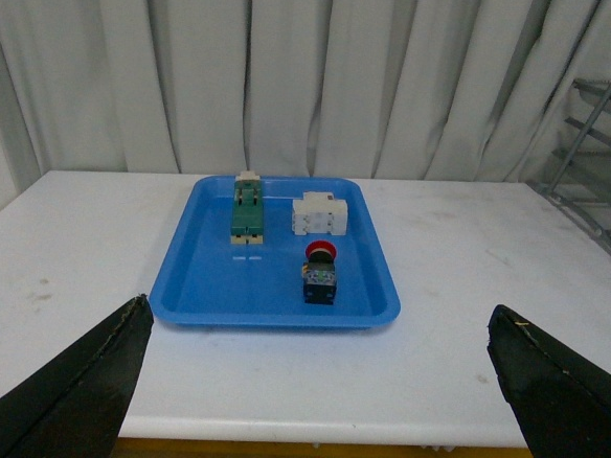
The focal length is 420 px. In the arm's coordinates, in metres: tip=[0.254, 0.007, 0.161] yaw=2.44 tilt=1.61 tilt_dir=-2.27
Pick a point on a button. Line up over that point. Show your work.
Button: pixel (318, 273)
Where the gripper would land: below the picture
Error right in the picture ≈ 0.047 m
Error up in the picture ≈ 0.309 m
Picture right, in the arm's axes = (cos(yaw), sin(yaw)) = (cos(2.44), sin(2.44)) = (-0.764, 0.645)
Picture up, in the arm's axes = (-sin(yaw), cos(yaw)) = (-0.645, -0.764)
Move = error right × picture right + error up × picture up = 0.047 × (-0.764, 0.645) + 0.309 × (-0.645, -0.764) = (-0.235, -0.206) m
New position = tip + move = (0.254, 0.007) + (-0.235, -0.206) = (0.019, -0.199) m
Length of the move = √((-0.235)² + (-0.206)²) = 0.313 m
Lined up before the move (within 0.02 m)? 0.313 ≥ 0.02, so no
